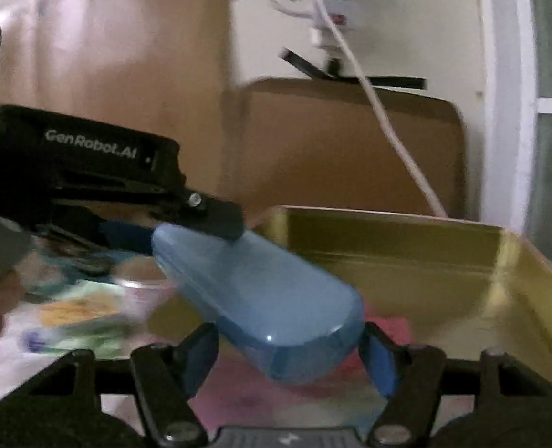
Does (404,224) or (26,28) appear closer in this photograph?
(404,224)

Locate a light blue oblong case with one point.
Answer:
(263, 307)

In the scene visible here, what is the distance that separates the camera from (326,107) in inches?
18.64

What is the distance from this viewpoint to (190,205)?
5.77 inches

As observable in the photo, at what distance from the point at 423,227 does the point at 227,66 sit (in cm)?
36.3

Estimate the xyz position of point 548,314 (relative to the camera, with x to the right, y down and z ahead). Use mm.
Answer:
(235, 74, 230)

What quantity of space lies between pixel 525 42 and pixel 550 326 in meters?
0.403

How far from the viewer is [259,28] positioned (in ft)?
1.579

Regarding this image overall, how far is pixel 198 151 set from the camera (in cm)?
53.7

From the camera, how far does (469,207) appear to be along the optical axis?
0.487 metres

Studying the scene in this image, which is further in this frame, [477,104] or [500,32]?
[477,104]

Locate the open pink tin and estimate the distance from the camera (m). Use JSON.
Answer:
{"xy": [391, 245], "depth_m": 0.413}

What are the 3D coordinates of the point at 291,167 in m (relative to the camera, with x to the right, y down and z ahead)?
(0.022, -0.081, 0.502)

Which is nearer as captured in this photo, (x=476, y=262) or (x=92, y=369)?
(x=92, y=369)

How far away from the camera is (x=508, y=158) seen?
1.430 ft

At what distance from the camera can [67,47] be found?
513mm

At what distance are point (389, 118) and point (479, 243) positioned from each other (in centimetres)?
20.6

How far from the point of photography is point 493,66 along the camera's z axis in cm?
41.2

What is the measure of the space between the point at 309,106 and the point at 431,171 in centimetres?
19.3
